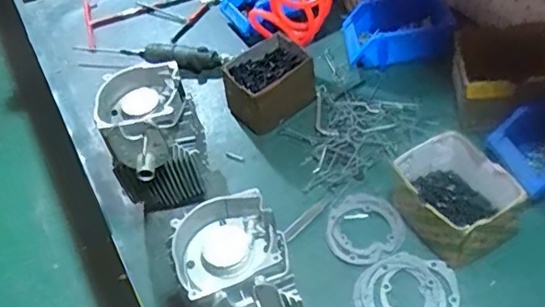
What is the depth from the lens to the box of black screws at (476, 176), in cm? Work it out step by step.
Opposite edges: (417, 145), (498, 247)
Real size parallel to the image plane ~ 17.9 cm
Size in pixels = sqrt((498 - 417)**2 + (247 - 145)**2) = 130 px
Focal length ~ 560 px
Depth = focal length * real size / size in pixels = 560 * 17.9 / 130 = 77.1 cm
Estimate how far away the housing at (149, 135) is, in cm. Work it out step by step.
Opposite edges: (129, 66), (177, 207)
Real size parallel to the image plane ~ 22.0 cm
Size in pixels = sqrt((177 - 129)**2 + (207 - 66)**2) = 149 px
Depth = focal length * real size / size in pixels = 560 * 22.0 / 149 = 82.7 cm
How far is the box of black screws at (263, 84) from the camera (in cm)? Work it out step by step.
Opposite edges: (230, 111), (310, 55)
Real size parallel to the image plane ~ 17.3 cm
Size in pixels = sqrt((310 - 230)**2 + (111 - 55)**2) = 98 px
Depth = focal length * real size / size in pixels = 560 * 17.3 / 98 = 98.9 cm
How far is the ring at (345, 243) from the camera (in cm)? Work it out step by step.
Opposite edges: (326, 229), (406, 229)
Real size parallel to the image plane ~ 11.7 cm
Size in pixels = 406 - 326 = 80 px
Depth = focal length * real size / size in pixels = 560 * 11.7 / 80 = 81.9 cm
